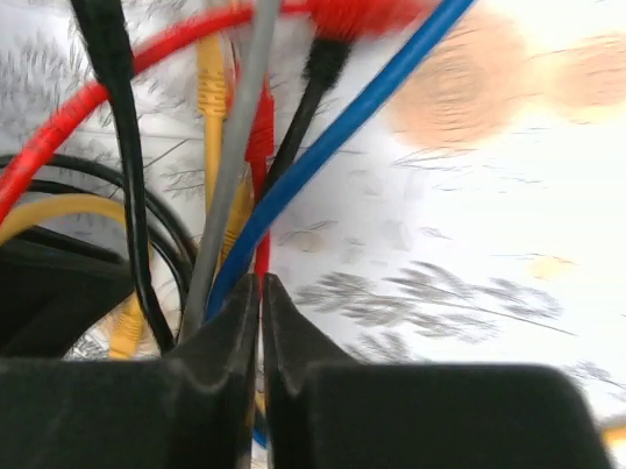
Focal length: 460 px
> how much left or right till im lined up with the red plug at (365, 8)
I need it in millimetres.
My estimate is 30 mm right.
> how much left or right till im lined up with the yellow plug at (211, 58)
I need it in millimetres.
My estimate is 16 mm left.
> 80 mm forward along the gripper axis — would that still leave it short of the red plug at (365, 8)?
no
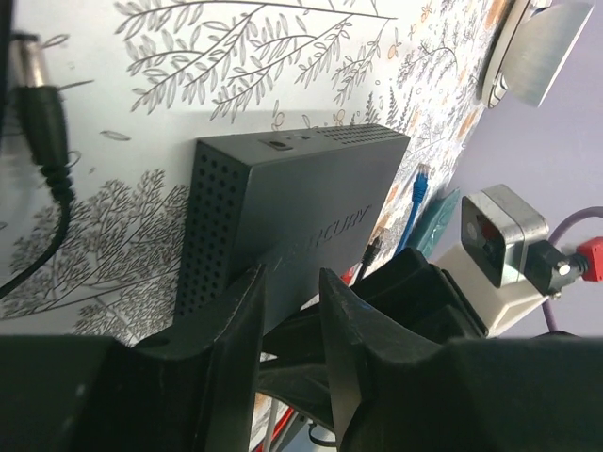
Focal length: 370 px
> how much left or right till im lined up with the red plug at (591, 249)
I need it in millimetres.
My estimate is 137 mm right.
